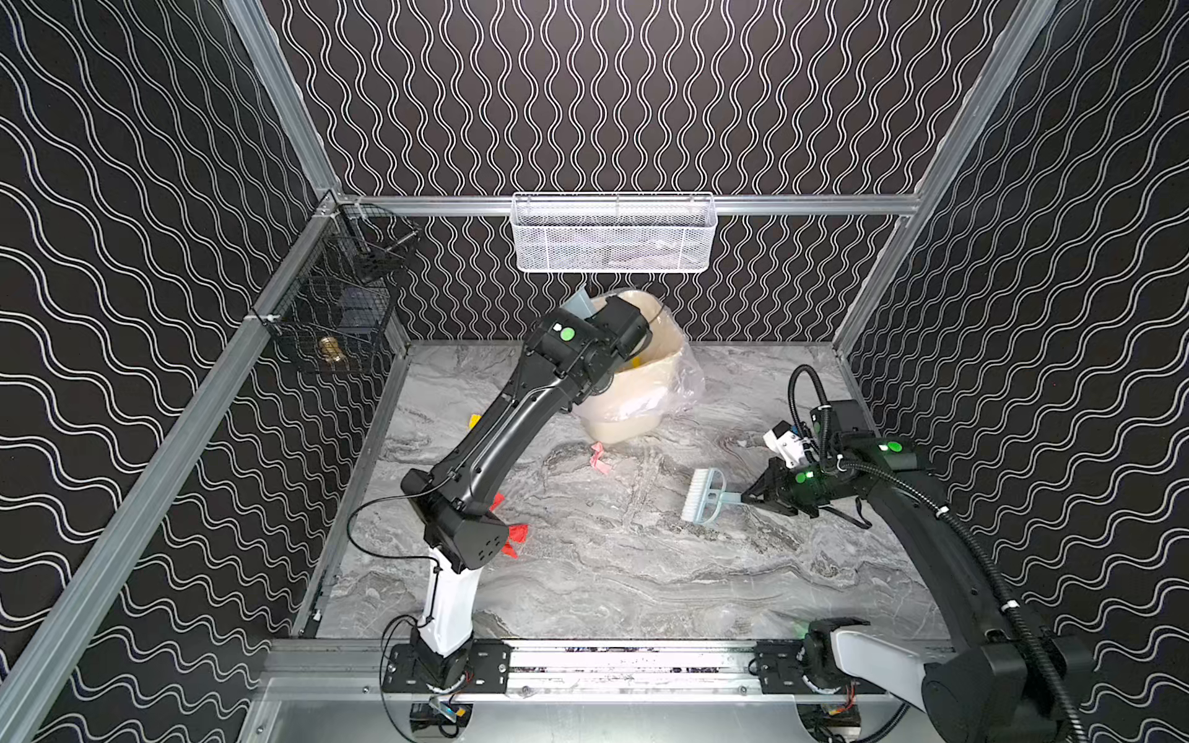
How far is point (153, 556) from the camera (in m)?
0.567
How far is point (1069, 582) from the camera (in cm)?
64.0
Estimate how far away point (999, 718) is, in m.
0.395
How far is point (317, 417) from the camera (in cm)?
90.8
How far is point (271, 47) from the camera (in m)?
0.737
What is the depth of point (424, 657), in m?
0.653
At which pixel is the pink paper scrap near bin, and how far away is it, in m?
(601, 466), 0.985 m
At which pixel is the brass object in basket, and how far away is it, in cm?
(330, 349), 83.4 cm
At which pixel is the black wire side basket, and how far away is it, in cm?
(335, 311), 94.3 cm
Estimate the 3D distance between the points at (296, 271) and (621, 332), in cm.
60.4
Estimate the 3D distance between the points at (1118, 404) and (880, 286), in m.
0.574
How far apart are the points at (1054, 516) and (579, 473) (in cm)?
76.4
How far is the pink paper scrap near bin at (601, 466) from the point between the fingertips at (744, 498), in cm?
31.9
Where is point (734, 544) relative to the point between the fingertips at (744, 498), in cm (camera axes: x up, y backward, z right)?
-11.8, -12.5, 2.2
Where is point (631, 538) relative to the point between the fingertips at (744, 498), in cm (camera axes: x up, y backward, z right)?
-10.8, -13.1, -17.7
